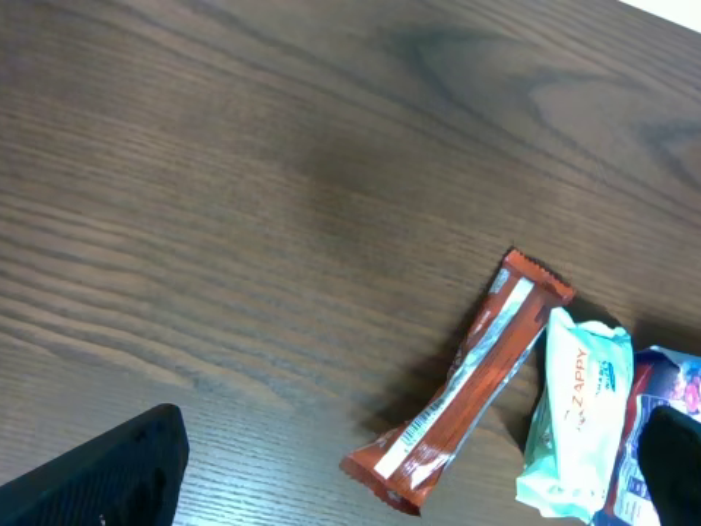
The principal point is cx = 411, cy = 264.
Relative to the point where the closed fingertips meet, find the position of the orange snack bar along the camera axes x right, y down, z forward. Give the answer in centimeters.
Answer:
(-0.7, 7.5, 15.8)
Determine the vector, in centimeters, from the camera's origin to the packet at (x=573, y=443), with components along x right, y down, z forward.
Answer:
(9.0, 10.0, 26.3)
